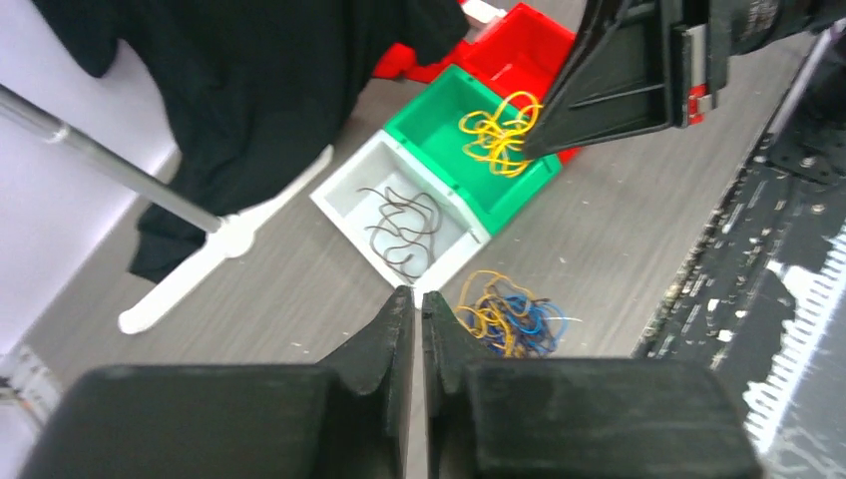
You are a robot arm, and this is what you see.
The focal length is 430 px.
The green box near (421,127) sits 44 cm from the gripper's fingertips.
